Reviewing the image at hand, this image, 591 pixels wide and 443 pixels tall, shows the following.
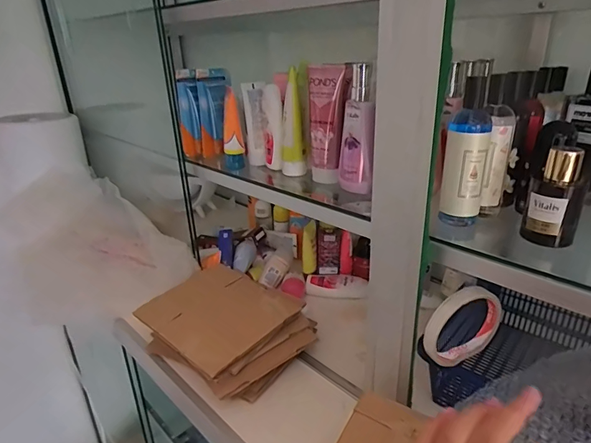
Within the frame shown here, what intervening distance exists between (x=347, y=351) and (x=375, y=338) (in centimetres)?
22.3

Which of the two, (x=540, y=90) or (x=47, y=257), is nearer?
(x=540, y=90)

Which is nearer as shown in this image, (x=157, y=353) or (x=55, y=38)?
(x=157, y=353)

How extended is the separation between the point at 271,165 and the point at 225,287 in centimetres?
20.6

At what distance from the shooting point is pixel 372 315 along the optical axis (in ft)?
1.501

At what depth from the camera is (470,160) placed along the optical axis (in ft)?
1.305

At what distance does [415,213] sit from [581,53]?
55.0 cm

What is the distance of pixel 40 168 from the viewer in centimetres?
98.2

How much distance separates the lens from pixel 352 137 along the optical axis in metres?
0.509

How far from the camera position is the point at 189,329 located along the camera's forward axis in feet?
1.853

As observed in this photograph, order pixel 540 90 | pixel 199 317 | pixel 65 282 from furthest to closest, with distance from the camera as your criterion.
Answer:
pixel 65 282 > pixel 199 317 > pixel 540 90

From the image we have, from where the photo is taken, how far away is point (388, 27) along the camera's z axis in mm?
343

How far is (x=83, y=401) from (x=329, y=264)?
1071 millimetres

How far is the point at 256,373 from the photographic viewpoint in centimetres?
53.0

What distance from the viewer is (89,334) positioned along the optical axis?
1.237m

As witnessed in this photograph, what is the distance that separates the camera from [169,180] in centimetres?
120.6

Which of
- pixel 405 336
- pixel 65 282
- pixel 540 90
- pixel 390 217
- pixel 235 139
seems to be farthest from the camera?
pixel 65 282

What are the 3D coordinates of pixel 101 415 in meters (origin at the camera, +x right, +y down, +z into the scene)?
(-0.650, 0.650, 1.367)

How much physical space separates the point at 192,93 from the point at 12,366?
39.86 inches

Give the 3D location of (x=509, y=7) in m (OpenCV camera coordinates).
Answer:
(0.272, -0.273, 0.511)

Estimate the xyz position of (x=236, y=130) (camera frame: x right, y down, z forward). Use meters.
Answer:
(-0.092, -0.143, 0.642)

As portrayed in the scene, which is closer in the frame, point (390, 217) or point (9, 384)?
point (390, 217)

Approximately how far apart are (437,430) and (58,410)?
1414 mm
